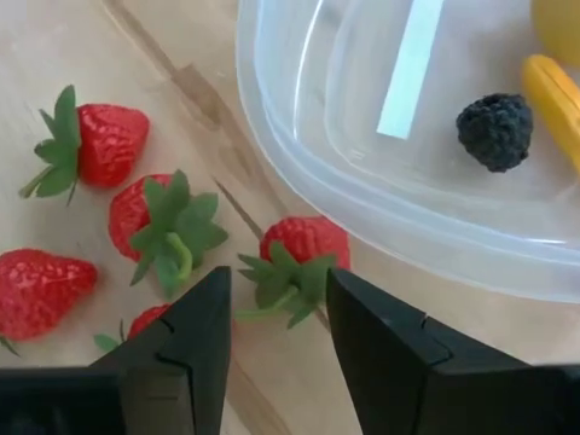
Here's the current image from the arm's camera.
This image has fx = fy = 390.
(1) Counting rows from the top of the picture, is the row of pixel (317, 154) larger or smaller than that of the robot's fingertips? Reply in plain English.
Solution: The row number is smaller for pixel (317, 154).
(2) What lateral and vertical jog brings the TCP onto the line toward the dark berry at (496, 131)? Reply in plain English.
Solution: The move is 73 mm to the right and 36 mm up.
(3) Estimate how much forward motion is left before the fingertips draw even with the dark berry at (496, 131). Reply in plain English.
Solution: About 41 mm.
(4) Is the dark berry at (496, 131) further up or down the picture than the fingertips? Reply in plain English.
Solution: In the picture, the dark berry at (496, 131) appears further up.
